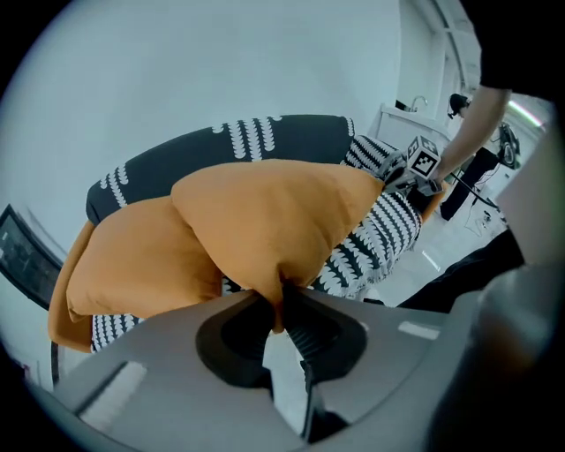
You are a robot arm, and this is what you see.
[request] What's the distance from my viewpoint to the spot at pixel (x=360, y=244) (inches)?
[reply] roughly 14.7in
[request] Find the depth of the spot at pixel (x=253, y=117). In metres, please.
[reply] roughly 0.481m
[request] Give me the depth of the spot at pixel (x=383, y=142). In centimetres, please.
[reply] roughly 56.3cm
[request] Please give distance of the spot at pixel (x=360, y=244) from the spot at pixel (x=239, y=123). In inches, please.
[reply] roughly 24.8in
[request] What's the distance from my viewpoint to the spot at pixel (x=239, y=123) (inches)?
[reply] roughly 17.5in
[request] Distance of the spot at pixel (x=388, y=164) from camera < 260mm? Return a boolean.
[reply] false
